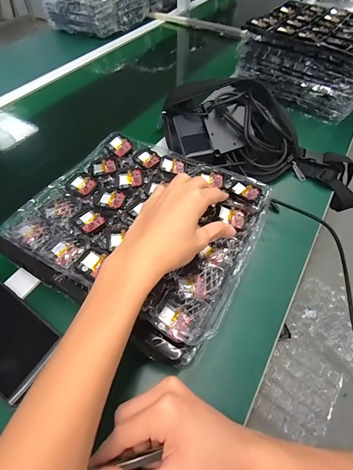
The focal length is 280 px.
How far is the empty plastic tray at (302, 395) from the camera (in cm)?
91.7
